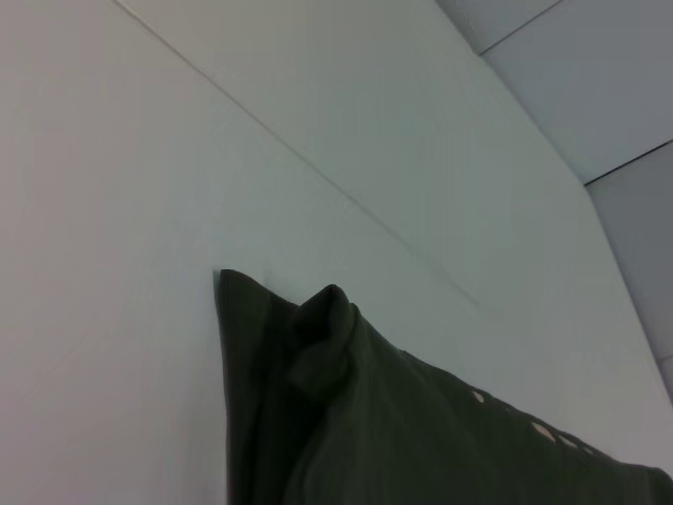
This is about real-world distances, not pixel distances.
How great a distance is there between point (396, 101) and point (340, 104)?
126mm

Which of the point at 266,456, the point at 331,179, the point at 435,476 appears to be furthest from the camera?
the point at 331,179

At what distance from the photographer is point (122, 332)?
22.9 centimetres

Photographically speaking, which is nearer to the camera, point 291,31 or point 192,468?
point 192,468

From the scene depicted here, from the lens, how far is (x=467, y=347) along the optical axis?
461 mm

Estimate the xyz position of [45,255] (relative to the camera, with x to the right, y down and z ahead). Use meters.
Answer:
(-0.096, -0.001, 0.218)

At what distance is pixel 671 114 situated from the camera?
1.099 meters

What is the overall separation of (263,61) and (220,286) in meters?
0.191

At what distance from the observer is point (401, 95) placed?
60.7cm

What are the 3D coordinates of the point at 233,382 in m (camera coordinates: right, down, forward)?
(-0.039, 0.051, 0.259)

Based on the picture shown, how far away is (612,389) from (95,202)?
0.650 meters

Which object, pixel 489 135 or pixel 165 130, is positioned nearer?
pixel 165 130

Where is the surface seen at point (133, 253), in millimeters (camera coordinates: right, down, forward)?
(-76, -2, 249)

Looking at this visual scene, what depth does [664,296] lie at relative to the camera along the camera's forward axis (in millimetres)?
1041

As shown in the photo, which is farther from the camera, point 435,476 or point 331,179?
point 331,179

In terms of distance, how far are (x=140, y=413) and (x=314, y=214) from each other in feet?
0.598

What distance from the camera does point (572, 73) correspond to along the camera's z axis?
1.033 metres

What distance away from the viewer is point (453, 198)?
0.591 metres

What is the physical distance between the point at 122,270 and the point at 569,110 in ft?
3.306

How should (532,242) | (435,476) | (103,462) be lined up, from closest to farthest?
(103,462) → (435,476) → (532,242)

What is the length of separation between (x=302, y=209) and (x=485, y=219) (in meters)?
0.324

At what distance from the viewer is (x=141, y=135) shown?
28.5cm

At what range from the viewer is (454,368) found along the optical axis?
0.428 metres
